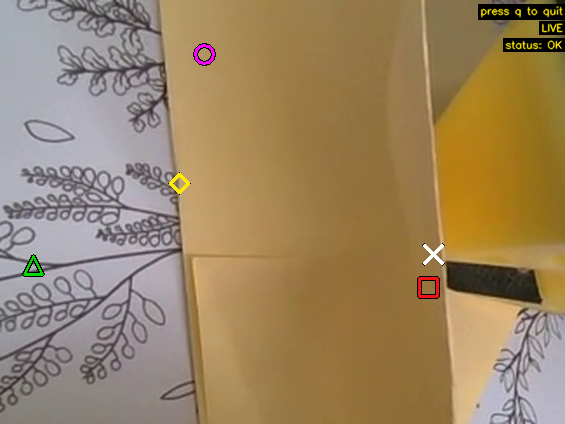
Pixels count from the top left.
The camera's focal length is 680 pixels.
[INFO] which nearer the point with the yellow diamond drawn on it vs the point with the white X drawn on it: point with the white X drawn on it
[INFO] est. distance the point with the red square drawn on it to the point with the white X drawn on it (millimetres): 5
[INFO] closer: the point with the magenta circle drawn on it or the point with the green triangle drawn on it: point with the green triangle drawn on it
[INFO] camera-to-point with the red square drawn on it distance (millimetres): 97
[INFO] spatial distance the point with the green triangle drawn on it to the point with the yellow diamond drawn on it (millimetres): 28
